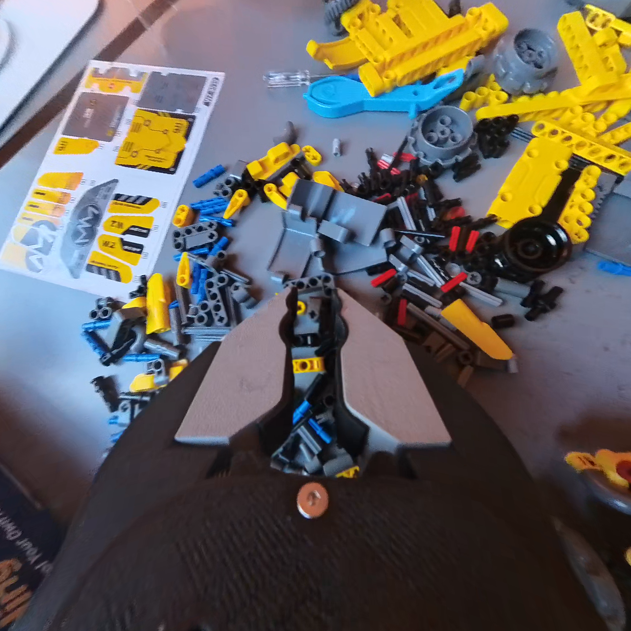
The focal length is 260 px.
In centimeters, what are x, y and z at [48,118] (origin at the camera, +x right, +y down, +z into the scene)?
(-22.3, -16.4, 22.1)

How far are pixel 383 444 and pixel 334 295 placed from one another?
7.2cm

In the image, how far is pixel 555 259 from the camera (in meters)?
0.135

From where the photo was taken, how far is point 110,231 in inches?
7.59

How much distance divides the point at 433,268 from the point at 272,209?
110 millimetres

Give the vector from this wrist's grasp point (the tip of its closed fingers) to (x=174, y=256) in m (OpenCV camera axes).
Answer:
(-0.094, -0.024, 0.024)

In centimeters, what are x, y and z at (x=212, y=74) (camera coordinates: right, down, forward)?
(-8.1, -18.9, 20.8)

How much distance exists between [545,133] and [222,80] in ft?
0.744

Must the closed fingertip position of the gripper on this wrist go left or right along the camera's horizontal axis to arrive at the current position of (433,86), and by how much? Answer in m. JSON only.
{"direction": "right", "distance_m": 0.074}

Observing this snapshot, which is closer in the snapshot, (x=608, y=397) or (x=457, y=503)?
(x=457, y=503)

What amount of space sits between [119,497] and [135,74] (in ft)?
1.005

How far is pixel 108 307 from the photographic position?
0.571 ft

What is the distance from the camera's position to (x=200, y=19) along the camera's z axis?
0.220 meters

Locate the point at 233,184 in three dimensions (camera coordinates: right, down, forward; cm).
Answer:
(-5.5, -8.8, 17.9)

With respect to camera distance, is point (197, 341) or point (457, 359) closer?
point (457, 359)

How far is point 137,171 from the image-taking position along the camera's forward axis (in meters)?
0.200

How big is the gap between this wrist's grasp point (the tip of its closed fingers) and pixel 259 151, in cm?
11.5

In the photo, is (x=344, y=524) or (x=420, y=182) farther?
(x=420, y=182)

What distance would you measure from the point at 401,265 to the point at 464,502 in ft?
0.382

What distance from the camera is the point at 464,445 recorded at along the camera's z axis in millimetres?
63

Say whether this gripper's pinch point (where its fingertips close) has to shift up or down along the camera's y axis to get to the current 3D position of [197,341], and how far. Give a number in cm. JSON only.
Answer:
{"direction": "down", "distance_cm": 3.2}

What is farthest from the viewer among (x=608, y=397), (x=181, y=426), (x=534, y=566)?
(x=608, y=397)

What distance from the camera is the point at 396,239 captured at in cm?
15.7

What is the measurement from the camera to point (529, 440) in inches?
5.34

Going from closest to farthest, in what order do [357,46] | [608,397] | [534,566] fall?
[534,566] < [608,397] < [357,46]

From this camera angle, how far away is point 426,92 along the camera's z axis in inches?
6.56

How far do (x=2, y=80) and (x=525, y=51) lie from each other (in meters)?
0.407
